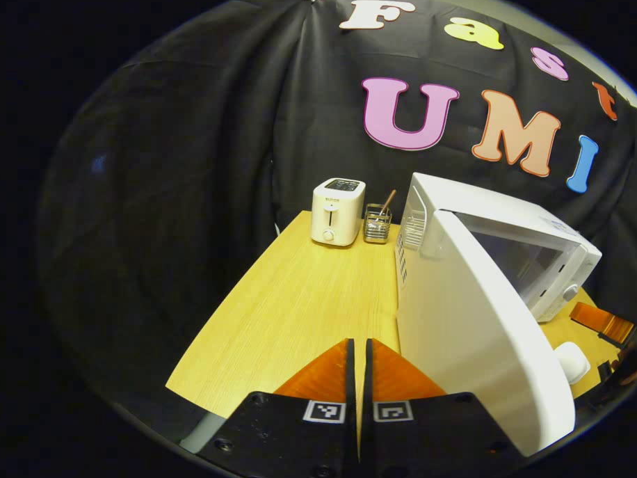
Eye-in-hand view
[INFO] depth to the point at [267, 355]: 0.290 m
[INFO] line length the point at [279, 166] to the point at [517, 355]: 0.818 m
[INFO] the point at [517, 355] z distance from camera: 0.065 m
